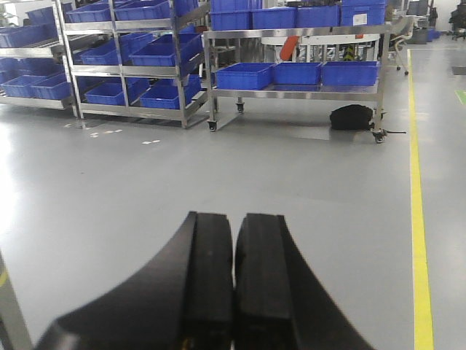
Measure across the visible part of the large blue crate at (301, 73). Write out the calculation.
True span ≈ 39.1 cm
Edge pixels: (274, 73), (320, 73)
Apparent span = 320 - 274 = 46 px
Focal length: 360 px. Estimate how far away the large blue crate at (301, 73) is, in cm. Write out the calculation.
Distance = focal length * true span / apparent span = 360 * 39.1 / 46 = 306.0 cm
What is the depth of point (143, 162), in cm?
253.1
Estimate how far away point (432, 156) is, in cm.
242.5
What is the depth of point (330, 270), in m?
1.423
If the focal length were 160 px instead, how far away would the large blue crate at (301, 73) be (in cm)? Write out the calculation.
Distance = focal length * true span / apparent span = 160 * 39.1 / 46 = 136.0 cm
